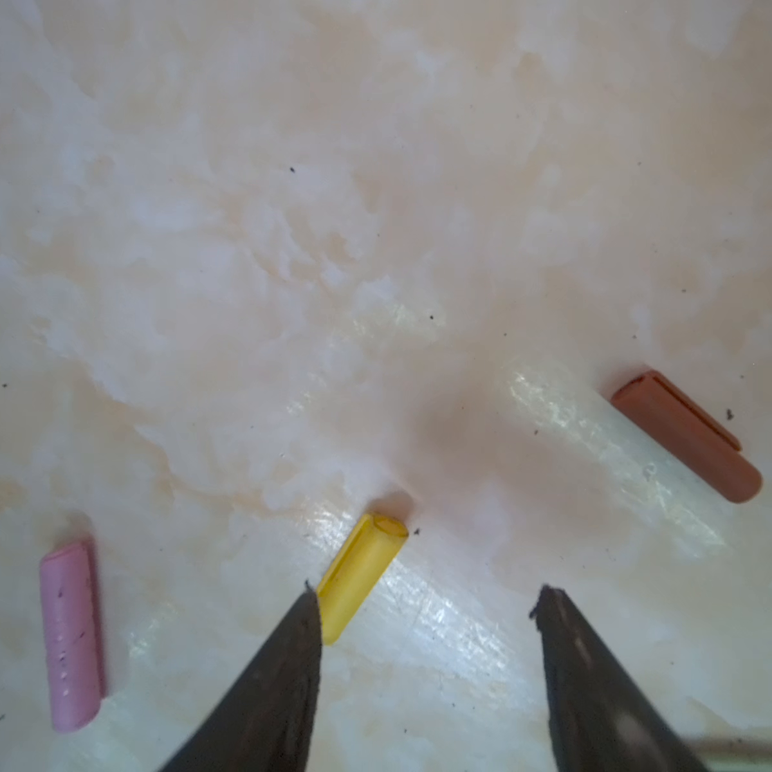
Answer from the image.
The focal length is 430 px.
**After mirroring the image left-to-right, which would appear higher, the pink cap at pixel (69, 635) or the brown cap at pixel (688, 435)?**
The brown cap.

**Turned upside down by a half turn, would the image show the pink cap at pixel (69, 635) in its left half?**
No.

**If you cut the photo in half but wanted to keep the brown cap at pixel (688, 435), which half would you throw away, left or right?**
Left.

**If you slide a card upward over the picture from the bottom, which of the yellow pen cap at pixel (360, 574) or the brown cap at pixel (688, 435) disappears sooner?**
The yellow pen cap.

